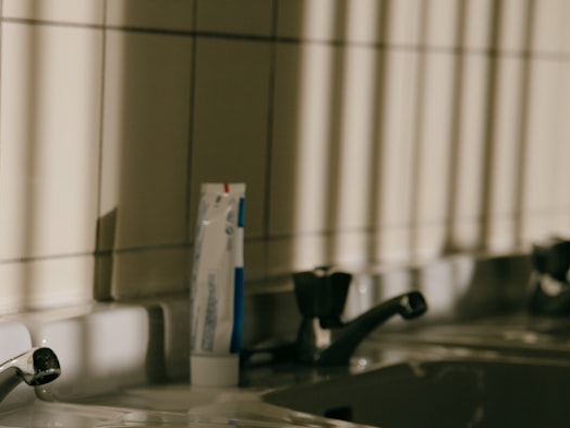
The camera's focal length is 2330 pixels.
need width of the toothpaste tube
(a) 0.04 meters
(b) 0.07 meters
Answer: a
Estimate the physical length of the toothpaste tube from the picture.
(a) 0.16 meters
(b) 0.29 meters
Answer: a
